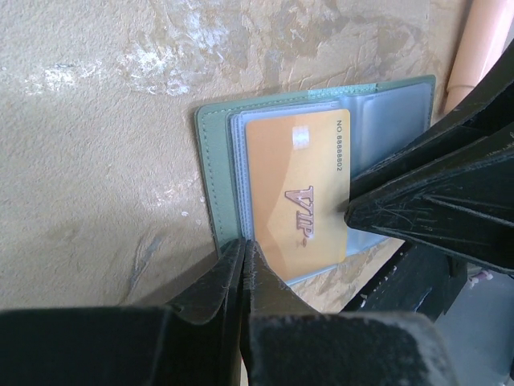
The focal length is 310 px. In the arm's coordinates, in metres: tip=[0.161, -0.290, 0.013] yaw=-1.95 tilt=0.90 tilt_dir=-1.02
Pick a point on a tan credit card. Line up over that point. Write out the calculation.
Tan credit card: pixel (299, 153)
Spot straight below the gripper: (238, 244)
Error right in the picture ~ 0.022 m
Error up in the picture ~ 0.044 m
Picture right, in the arm's axes = (cos(yaw), sin(yaw)) = (cos(-1.95), sin(-1.95)) = (-0.370, -0.929)
Picture up, in the arm's axes = (-sin(yaw), cos(yaw)) = (0.929, -0.370)
Move = error right * picture right + error up * picture up = 0.022 * (-0.370, -0.929) + 0.044 * (0.929, -0.370) = (0.033, -0.037) m
Target = tip + move = (0.161, -0.290) + (0.033, -0.037) = (0.194, -0.327) m
Distance to move = sqrt(0.033**2 + (-0.037)**2) = 0.050 m
Lined up before the move (within 0.02 m)? 0.050 >= 0.02, so no
